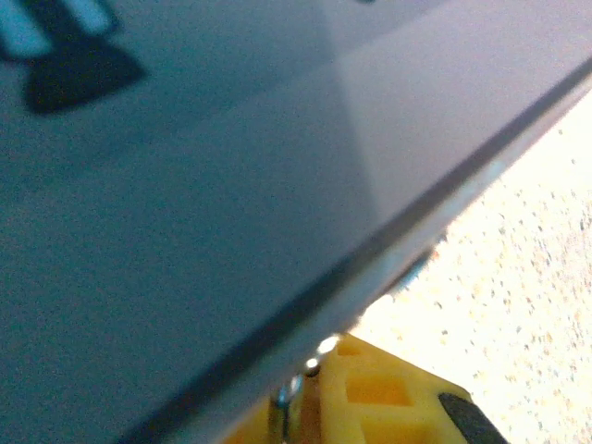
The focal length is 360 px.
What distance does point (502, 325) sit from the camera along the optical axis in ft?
0.496

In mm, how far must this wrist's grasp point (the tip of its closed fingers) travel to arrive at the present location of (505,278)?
112

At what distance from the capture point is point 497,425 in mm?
139

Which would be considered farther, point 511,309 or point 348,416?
point 511,309

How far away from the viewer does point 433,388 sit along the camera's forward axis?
2.53 inches

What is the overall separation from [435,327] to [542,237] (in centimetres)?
8.3

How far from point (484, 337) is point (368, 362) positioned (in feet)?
0.316

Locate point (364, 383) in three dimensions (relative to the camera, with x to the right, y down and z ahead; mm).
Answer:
(14, 32, 71)

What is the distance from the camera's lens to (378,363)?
7.4 centimetres

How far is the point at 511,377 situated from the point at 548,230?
0.076 metres

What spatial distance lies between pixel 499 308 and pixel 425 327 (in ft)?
0.139

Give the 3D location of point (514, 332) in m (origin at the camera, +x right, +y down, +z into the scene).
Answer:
(0.094, 0.048, 0.153)

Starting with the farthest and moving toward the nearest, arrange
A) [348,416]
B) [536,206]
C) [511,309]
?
[536,206] → [511,309] → [348,416]

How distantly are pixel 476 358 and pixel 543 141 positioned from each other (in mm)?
123

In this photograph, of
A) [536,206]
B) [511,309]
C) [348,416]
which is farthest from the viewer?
[536,206]

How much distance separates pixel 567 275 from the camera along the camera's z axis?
0.575 ft

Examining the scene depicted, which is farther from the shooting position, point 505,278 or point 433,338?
point 505,278

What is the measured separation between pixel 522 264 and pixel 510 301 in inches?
0.78

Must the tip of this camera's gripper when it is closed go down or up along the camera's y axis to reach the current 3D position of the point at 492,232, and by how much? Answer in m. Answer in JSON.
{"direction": "up", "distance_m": 0.029}

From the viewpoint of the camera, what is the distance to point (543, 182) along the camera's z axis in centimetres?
18.2

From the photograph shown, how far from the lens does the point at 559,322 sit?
166mm

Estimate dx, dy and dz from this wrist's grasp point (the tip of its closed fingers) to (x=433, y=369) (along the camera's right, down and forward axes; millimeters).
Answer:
(50, 21, 40)

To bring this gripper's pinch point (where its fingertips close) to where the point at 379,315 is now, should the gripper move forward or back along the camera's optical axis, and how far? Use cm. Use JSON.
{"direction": "forward", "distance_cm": 3.5}

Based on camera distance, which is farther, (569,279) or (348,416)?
(569,279)

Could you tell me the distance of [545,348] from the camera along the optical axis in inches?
6.25

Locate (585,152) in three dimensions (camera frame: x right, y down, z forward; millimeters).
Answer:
(165, -40, 203)

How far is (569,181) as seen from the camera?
7.53 inches
